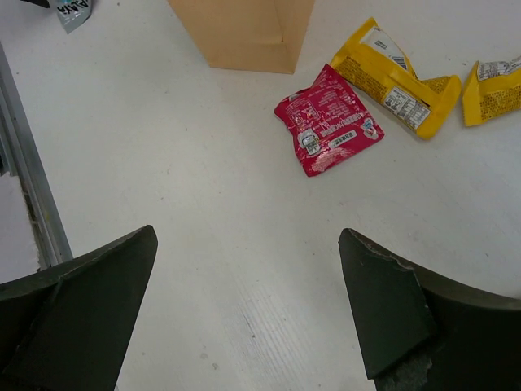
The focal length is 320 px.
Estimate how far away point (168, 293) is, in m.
0.341
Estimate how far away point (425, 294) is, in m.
0.076
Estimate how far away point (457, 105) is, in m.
0.314
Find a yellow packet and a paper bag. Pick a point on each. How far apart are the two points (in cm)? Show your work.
Yellow packet: pixel (369, 61), depth ≈ 32.3 cm
Paper bag: pixel (239, 34), depth ≈ 33.2 cm
Gap in the image plane ≈ 13.7 cm
Depth gap = 33.2 − 32.3 = 0.9 cm
Straight-line distance = √(gap in the image plane² + depth gap²) = √(13.7² + 0.9²) = 13.7 cm
